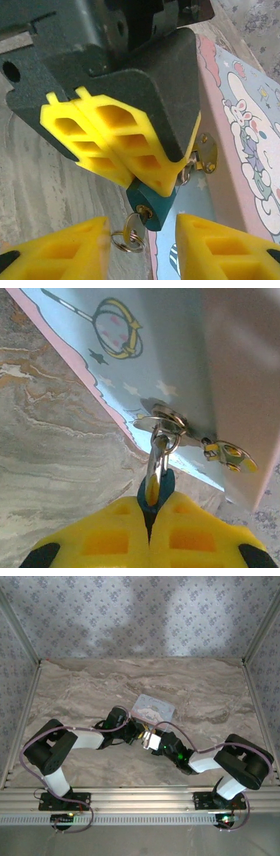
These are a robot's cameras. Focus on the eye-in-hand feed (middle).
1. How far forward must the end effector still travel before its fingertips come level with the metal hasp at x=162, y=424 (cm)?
1.7 cm
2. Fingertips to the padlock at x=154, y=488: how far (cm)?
1.2 cm
